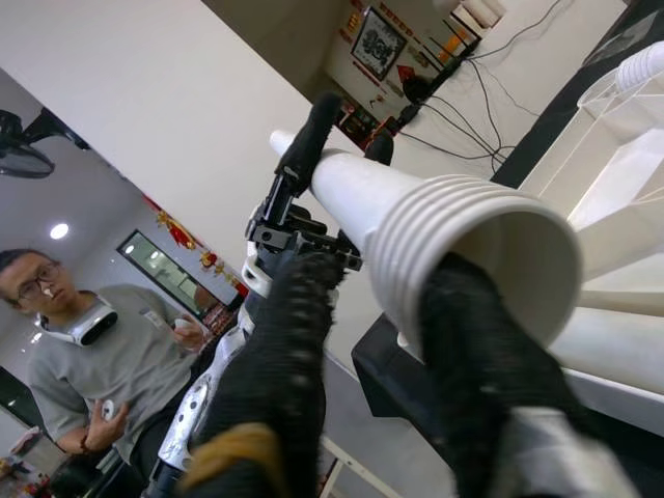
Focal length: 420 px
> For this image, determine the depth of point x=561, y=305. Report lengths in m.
0.107m.
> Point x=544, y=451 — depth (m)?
0.064m.
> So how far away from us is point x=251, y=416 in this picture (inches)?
2.8in.
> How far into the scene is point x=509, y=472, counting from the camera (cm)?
6.6cm.
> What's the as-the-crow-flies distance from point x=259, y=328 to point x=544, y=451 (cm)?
5.2cm.
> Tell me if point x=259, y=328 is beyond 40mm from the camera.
Yes.
